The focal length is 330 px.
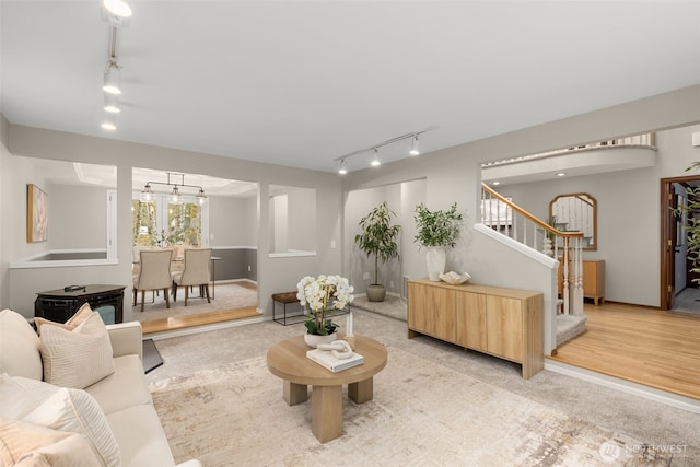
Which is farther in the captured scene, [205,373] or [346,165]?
[346,165]

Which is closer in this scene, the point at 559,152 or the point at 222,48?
the point at 222,48

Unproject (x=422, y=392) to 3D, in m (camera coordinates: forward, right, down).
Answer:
(2.86, 0.63, 1.37)

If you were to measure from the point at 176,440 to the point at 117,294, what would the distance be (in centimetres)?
213

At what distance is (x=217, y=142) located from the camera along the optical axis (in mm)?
4109

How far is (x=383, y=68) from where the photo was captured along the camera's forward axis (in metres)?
2.29

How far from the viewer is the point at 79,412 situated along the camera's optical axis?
1.14 m

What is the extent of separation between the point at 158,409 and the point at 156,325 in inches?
87.3

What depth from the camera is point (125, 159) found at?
13.3 feet

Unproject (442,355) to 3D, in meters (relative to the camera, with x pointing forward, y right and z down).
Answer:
(3.71, 1.03, 1.37)

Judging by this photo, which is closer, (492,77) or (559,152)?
(492,77)

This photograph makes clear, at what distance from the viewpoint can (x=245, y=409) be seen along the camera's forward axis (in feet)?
8.48

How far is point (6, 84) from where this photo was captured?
2523mm

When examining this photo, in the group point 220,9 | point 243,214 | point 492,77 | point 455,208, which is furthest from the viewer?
point 243,214

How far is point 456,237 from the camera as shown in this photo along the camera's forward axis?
420 centimetres

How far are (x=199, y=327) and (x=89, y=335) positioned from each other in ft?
8.65

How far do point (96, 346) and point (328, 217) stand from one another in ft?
13.8

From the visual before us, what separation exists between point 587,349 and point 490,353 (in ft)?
3.69

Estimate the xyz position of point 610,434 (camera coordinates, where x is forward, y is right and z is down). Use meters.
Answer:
(2.25, 1.78, 1.37)

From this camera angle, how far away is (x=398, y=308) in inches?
221

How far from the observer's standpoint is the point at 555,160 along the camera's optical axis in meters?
5.64

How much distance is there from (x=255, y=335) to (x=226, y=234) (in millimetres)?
4787

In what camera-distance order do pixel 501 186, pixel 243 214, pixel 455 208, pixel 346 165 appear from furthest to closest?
pixel 243 214, pixel 501 186, pixel 346 165, pixel 455 208
